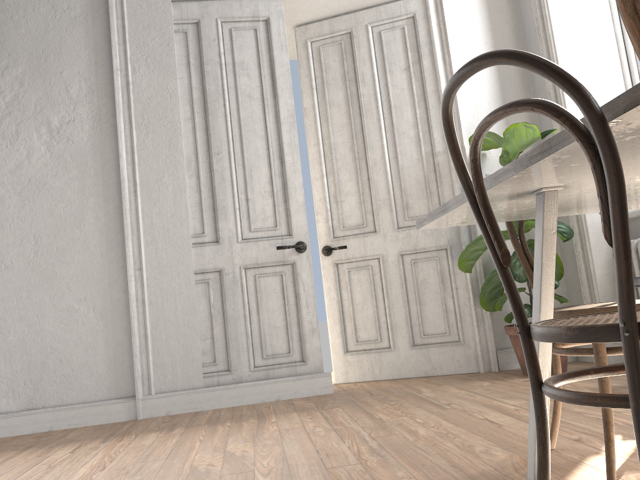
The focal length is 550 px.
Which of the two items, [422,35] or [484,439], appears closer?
[484,439]

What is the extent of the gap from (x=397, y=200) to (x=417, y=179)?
215mm

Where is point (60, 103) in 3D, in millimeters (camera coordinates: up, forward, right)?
(943, 3699, -1729)

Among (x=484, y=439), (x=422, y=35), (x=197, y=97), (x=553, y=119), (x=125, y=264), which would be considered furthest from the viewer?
(x=422, y=35)

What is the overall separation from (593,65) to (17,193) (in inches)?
155

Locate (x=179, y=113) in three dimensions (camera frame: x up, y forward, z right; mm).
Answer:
(898, 3791, -960)

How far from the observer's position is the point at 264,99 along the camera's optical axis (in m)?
3.91

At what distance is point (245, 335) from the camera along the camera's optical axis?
366 centimetres

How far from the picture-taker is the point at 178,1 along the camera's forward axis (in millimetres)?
3919

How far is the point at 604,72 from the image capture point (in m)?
3.82

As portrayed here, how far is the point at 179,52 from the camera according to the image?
3889 mm

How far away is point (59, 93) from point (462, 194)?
325 cm

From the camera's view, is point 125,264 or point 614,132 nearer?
point 614,132

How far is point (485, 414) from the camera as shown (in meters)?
2.44

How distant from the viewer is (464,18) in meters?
4.15

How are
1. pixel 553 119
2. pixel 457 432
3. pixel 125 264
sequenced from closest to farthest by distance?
pixel 553 119, pixel 457 432, pixel 125 264

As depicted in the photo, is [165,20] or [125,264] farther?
[165,20]

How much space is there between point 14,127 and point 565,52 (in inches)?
147

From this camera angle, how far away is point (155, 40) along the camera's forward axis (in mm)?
3839

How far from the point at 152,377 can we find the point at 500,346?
2.34 m

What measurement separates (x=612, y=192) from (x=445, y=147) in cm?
330

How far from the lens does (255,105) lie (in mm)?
3908

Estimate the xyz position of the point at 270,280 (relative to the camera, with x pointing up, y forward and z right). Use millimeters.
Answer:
(-245, 3748, -332)
